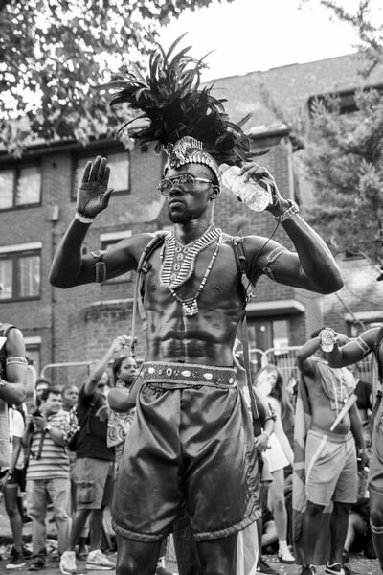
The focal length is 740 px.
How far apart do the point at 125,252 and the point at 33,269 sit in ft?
63.3

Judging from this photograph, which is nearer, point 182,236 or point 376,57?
point 182,236

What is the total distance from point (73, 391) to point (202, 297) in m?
7.36

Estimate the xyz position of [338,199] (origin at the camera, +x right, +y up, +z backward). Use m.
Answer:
(2.45, 1.46, -12.40)

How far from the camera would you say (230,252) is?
3.38 metres

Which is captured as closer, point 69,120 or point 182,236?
point 182,236

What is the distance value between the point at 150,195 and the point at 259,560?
1496 cm

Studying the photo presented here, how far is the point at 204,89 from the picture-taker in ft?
11.6

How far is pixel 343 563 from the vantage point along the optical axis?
7.59 meters

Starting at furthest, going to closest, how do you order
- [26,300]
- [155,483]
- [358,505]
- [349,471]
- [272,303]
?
[26,300], [272,303], [358,505], [349,471], [155,483]

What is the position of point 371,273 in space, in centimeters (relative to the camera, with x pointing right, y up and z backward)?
(453, 35, -1878)

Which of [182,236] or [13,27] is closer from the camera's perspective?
[182,236]

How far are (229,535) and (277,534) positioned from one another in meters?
6.14

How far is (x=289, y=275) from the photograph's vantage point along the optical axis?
125 inches

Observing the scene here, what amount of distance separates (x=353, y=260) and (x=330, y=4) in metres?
8.74

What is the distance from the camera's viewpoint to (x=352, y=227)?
40.6 ft

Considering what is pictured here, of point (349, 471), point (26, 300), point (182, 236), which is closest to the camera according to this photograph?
point (182, 236)

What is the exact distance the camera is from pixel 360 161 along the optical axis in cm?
1213

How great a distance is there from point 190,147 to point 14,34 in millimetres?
8532

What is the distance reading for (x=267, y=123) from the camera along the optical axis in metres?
20.2

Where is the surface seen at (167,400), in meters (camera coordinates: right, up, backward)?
(-0.10, -0.46, -3.07)

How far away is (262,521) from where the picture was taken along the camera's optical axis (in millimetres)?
8805

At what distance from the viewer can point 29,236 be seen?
2252 cm
